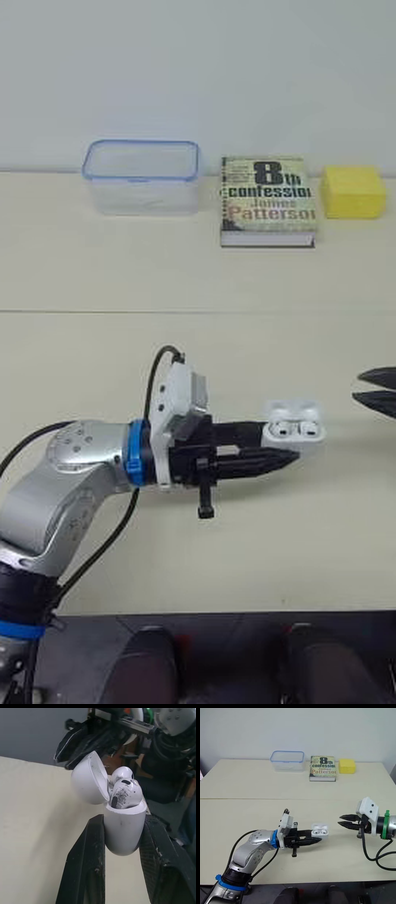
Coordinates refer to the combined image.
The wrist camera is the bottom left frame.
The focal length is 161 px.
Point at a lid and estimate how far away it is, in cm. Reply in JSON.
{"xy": [89, 777], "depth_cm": 7.3}
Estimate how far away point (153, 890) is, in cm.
6.7
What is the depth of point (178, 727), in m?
0.23
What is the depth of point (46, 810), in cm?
29.7
